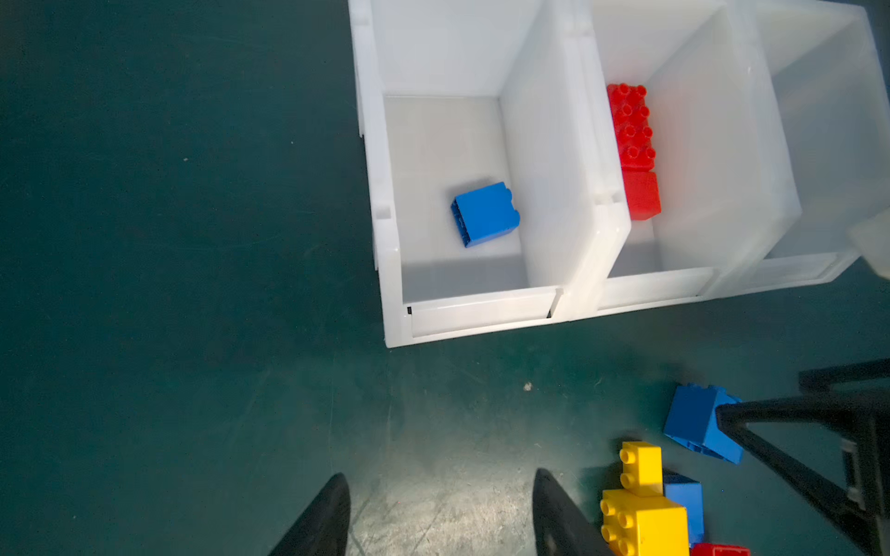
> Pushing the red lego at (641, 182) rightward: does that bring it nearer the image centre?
No
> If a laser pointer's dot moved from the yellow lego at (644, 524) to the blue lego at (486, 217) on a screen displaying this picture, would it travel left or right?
Left
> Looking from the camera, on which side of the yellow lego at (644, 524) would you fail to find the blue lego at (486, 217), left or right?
Right
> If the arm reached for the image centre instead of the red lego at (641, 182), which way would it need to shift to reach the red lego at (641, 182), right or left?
Right
